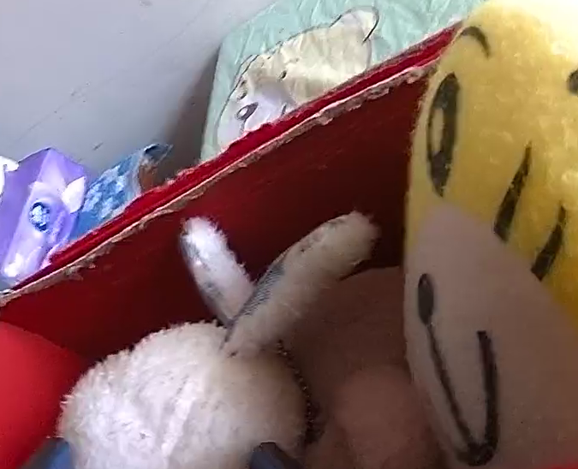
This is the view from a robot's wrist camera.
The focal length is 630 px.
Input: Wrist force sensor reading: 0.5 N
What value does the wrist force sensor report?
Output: The wrist force sensor reports 0.5 N.
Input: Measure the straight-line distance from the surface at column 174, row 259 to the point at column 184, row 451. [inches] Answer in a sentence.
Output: The surface at column 174, row 259 and the point at column 184, row 451 are 3.7 in apart.
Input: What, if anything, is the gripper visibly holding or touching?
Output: No gripper is clearly visible in the photo, so it cannot be determined whether it is holding or touching anything.
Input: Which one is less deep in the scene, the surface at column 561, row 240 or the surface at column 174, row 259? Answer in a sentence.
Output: In this photo, of the surface at column 561, row 240 and the surface at column 174, row 259, the one closer to the camera is the surface at column 561, row 240.
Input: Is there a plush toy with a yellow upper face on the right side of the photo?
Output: Yes, there is.
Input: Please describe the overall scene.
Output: Several soft toys, including a fluffy white one and a large yellow and pale one with dark facial markings, rest in a red box with a worn edge. Behind the box are a purple package, a blue package and a light green item bearing a cartoon animal face. A pale wall is visible in the background.
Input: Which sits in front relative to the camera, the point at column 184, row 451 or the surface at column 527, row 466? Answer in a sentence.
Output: The nearer to the camera, of the point at column 184, row 451 and the surface at column 527, row 466, is the surface at column 527, row 466.
